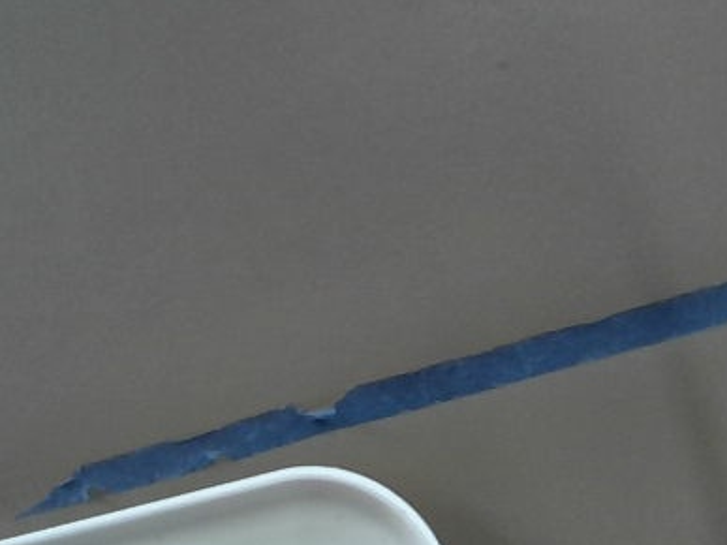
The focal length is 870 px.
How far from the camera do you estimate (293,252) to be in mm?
229

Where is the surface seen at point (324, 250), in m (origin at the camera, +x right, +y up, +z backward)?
(-0.010, 0.006, -0.228)

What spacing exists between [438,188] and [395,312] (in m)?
0.034

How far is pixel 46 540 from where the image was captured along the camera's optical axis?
0.223 m

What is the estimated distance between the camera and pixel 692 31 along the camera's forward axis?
8.82 inches

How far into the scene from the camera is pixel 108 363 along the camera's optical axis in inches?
9.11

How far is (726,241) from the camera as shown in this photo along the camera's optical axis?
21.9 cm

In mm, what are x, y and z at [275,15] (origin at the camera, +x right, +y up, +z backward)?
(-24, 68, -234)

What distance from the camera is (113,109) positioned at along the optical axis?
236mm

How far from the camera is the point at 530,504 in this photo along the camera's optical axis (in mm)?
219

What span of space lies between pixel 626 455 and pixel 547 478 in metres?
0.020

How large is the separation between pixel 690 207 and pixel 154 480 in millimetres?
154

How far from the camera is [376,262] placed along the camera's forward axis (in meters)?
0.227

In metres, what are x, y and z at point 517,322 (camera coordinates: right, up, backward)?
(0.039, -0.013, -0.222)

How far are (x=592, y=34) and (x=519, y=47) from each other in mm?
18

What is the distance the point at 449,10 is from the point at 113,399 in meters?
0.136

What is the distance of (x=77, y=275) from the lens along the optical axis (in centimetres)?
23.4
